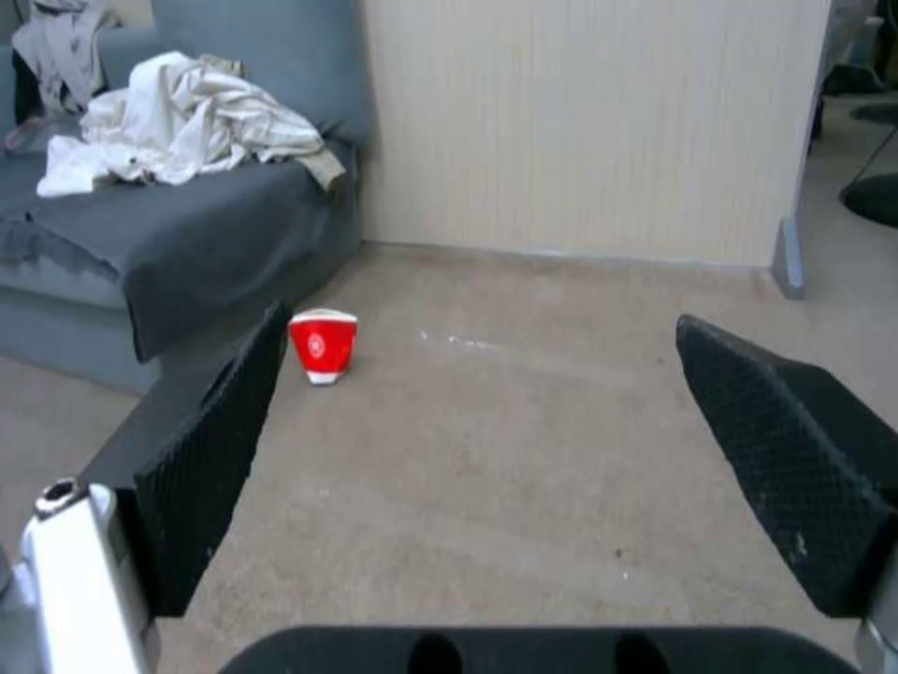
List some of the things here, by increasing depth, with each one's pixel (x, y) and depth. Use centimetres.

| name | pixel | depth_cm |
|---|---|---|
| gray sofa | [119, 285] | 78.2 |
| gray garment | [181, 258] | 86.7 |
| red paper cup | [323, 339] | 93.5 |
| white cloth | [179, 118] | 111.9 |
| beige partition panel | [654, 129] | 113.0 |
| gray cushion | [308, 54] | 120.8 |
| gray cushion | [120, 49] | 142.1 |
| gray garment | [57, 42] | 148.3 |

